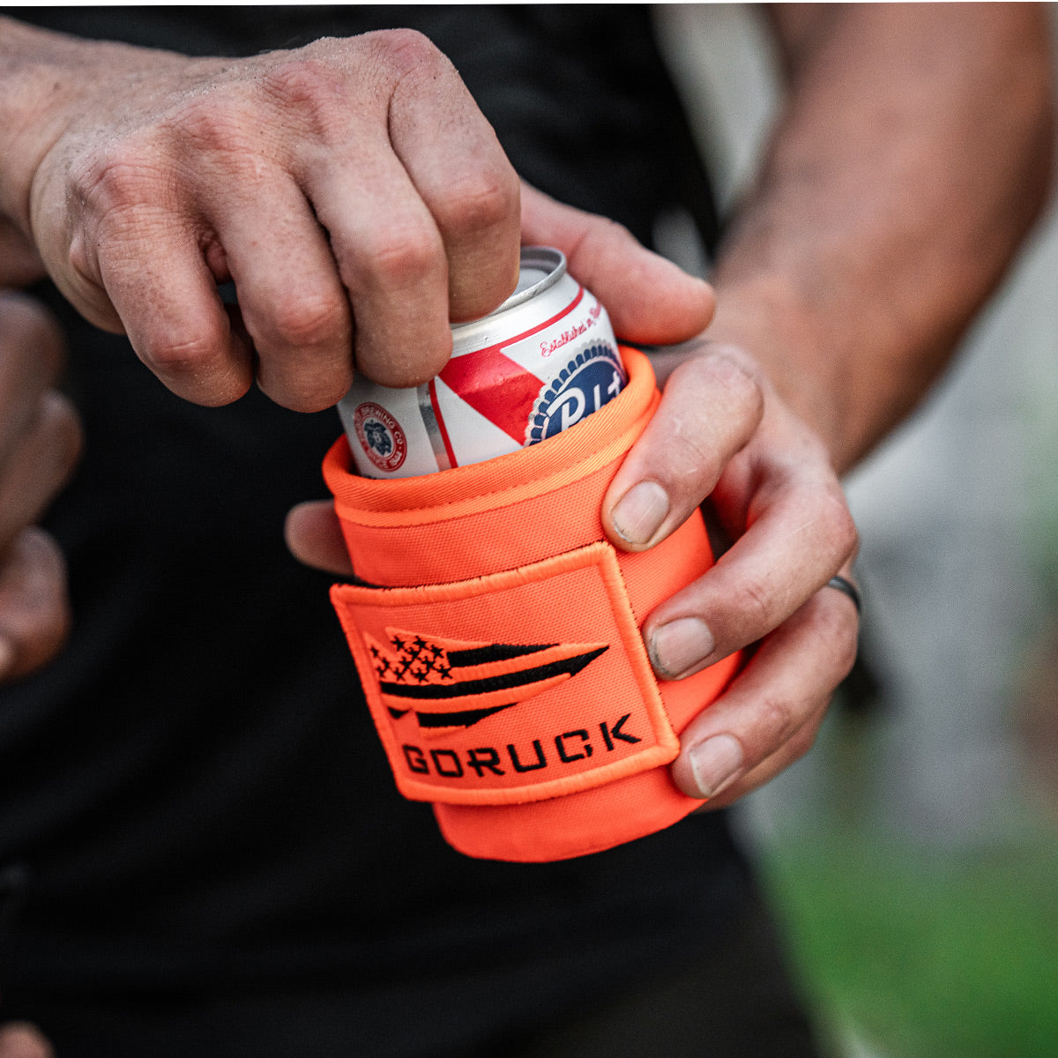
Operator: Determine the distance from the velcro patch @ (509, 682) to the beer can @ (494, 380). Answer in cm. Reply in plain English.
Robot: Roughly 6.8 cm in a straight line.
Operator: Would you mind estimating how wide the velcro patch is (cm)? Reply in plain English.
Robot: It's about 7.0 cm across.
